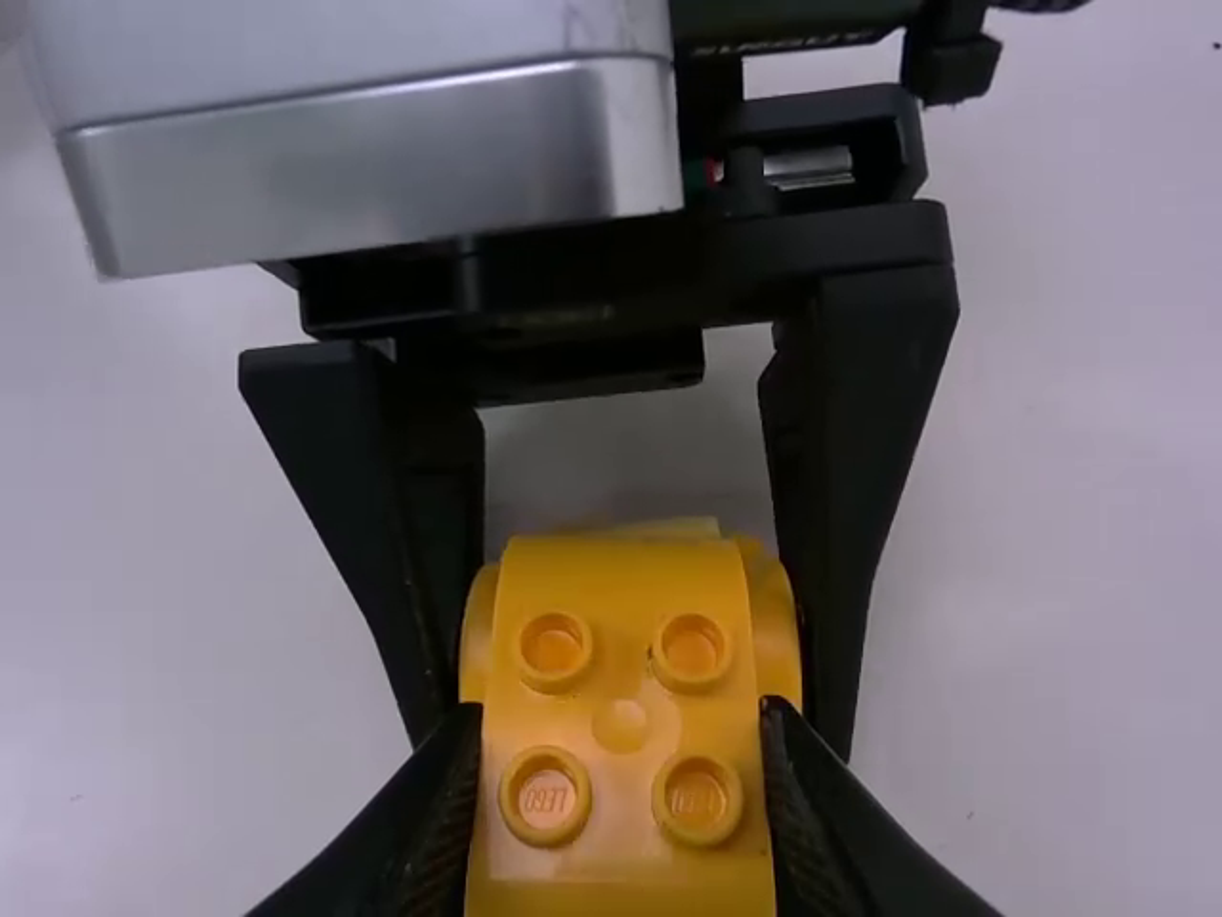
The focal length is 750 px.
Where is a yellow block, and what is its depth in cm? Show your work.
Pixel: (625, 650)
Endpoints: (484, 721), (757, 721)
Size in pixels = 757 - 484 = 273 px
Physical size ≈ 3.1 cm
Depth = focal length · physical size / size in pixels = 750 · 3.1 / 273 = 8.5 cm
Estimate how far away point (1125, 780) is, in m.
0.13
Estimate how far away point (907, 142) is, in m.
0.10
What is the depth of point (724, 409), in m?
0.18
